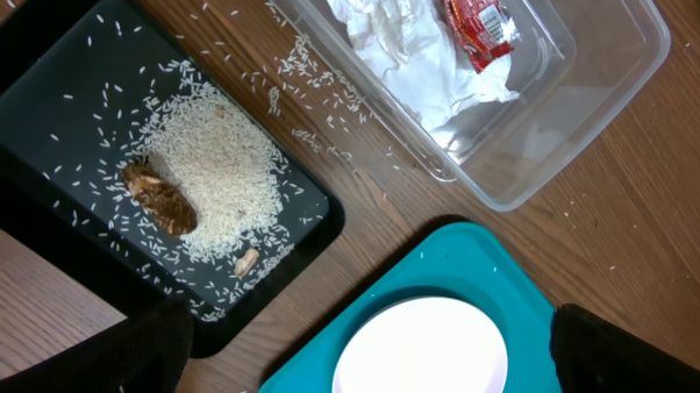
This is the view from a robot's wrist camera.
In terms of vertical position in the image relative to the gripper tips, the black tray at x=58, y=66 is further up.
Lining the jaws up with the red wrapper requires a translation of 80 mm right and 72 mm up.
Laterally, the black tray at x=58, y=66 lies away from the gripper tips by 238 mm left.
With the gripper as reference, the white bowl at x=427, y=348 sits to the right.
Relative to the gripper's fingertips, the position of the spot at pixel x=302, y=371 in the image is lower.
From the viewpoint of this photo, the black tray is 281 mm away.
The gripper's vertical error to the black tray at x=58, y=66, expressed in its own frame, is 29 mm up.
